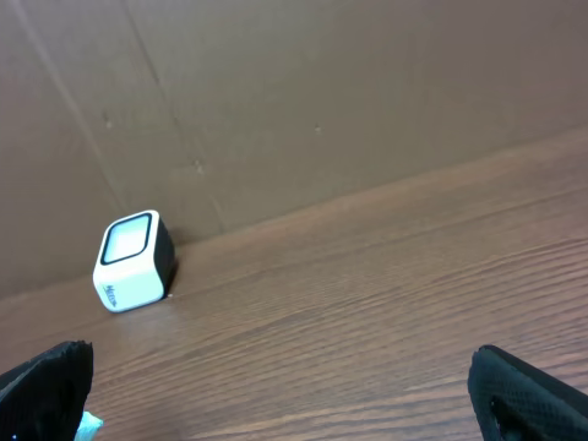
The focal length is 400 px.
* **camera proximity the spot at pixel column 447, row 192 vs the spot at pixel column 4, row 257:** spot at pixel column 447, row 192
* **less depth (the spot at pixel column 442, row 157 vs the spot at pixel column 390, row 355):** spot at pixel column 390, row 355
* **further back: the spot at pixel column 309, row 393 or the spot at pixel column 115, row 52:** spot at pixel column 115, row 52
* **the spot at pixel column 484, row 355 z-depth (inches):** 4
